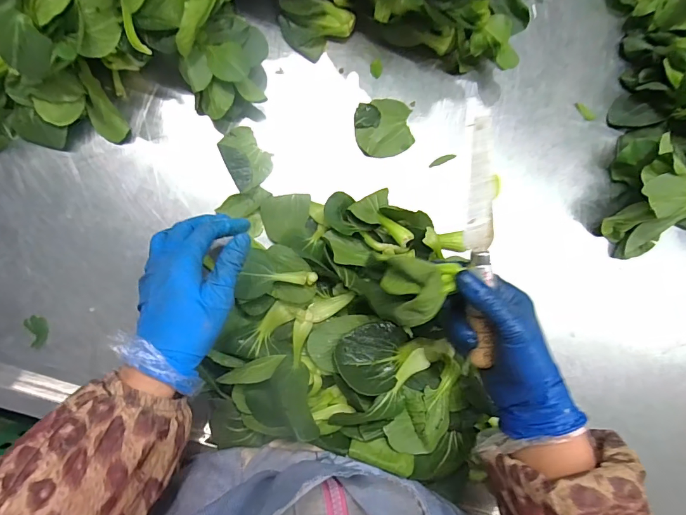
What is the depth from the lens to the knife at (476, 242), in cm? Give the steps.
Opposite edges: (479, 115), (478, 368)
Actual size parallel to the image plane ~ 19.6 cm
Apparent size = sqrt((479 - 478)**2 + (368 - 115)**2) = 253 px
Focal length ~ 390 px
Distance = focal length * actual size / apparent size = 390 * 19.6 / 253 = 30.2 cm
